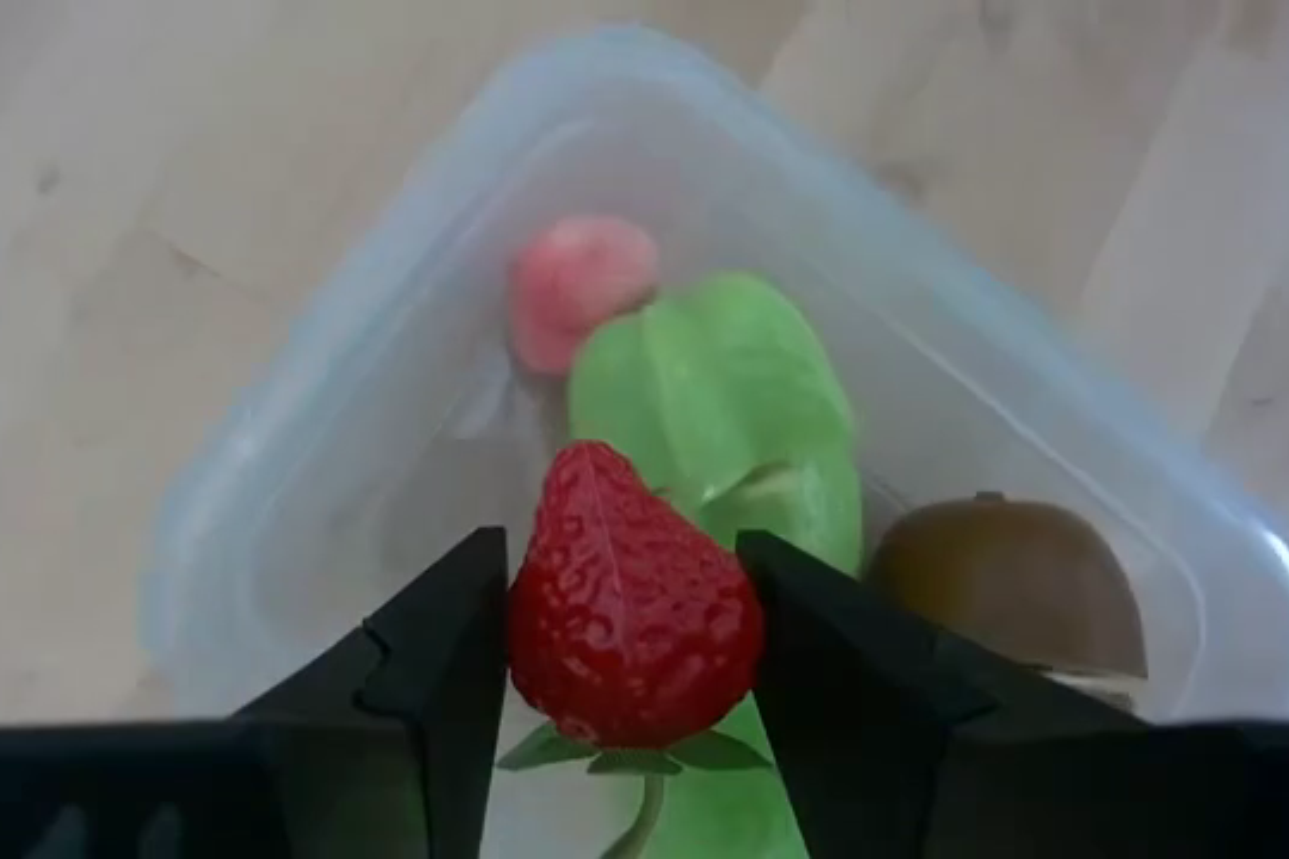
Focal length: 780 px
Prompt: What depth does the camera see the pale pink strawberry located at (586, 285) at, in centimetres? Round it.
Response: 14 centimetres

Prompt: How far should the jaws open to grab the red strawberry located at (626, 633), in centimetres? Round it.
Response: 3 centimetres

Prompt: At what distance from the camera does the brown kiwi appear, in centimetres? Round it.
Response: 13 centimetres

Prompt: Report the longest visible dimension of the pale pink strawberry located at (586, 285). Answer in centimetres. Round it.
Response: 3 centimetres

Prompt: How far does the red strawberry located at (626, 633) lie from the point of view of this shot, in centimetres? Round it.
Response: 8 centimetres

